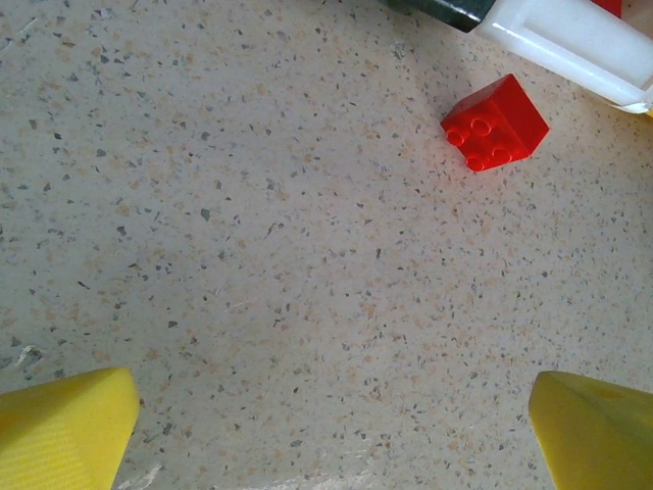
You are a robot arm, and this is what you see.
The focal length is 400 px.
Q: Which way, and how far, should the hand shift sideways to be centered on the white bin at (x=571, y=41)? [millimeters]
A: Right 106 mm.
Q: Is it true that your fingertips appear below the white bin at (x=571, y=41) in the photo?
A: Yes.
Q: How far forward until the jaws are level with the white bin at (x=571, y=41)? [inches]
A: 5 in.
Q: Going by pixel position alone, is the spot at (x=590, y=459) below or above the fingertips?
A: Below.
